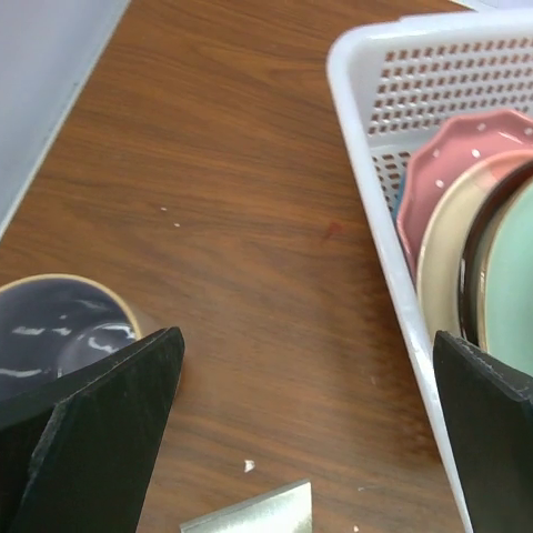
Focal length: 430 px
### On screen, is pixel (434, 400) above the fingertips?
no

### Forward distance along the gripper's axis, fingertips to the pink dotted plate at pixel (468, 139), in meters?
~0.229 meters

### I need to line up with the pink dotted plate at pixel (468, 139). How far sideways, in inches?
right: 4.8 inches

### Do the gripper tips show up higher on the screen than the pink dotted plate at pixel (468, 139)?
no

